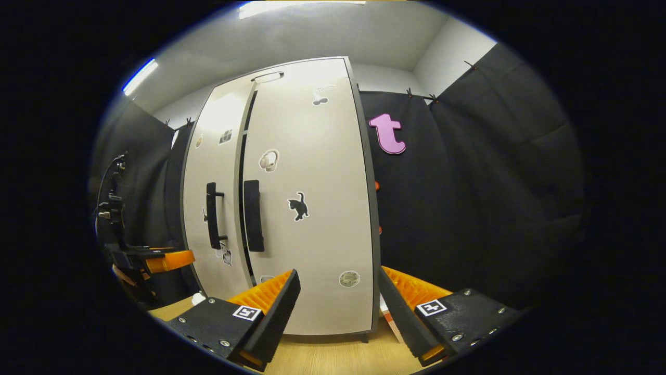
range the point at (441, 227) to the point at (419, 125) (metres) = 0.700
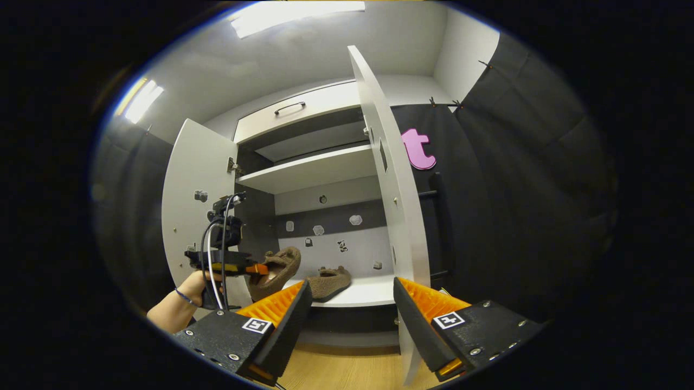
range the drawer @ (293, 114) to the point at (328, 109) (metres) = 0.132
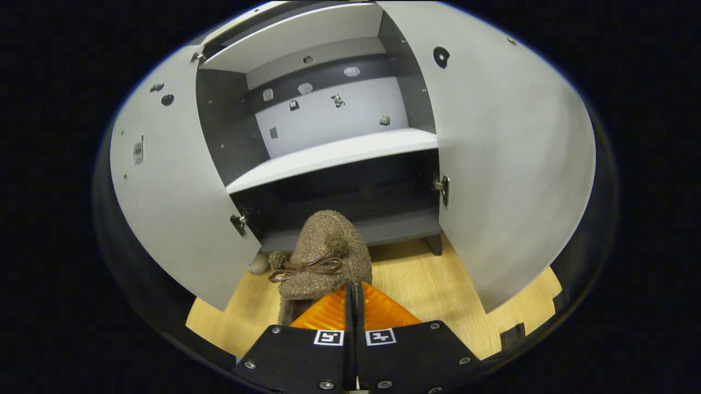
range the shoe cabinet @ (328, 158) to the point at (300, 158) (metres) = 0.118
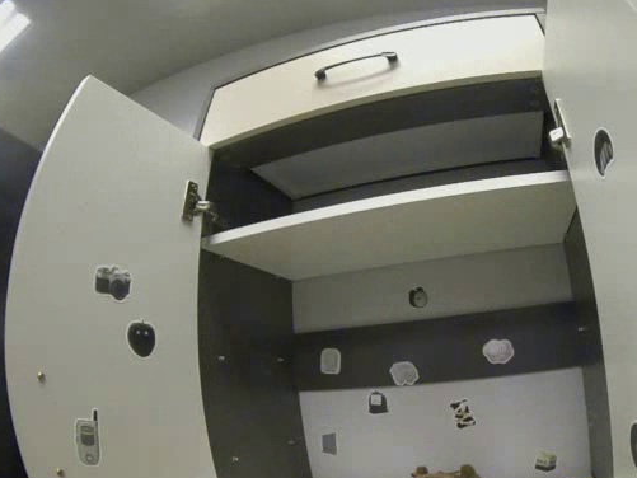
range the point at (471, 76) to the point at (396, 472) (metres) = 0.710
